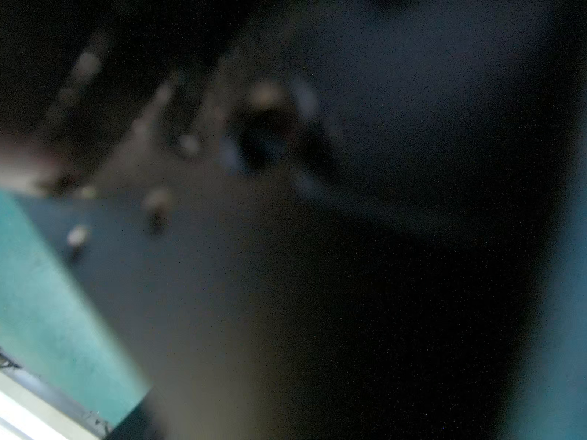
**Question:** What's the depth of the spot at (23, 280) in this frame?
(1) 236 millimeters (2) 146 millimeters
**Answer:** 2

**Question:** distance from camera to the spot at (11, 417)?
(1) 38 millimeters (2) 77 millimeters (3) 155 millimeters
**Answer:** 3

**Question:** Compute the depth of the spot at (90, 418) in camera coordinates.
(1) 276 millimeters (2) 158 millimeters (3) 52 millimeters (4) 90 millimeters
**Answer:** 2

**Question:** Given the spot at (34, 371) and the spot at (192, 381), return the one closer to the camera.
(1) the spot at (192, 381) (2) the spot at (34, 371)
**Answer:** 1

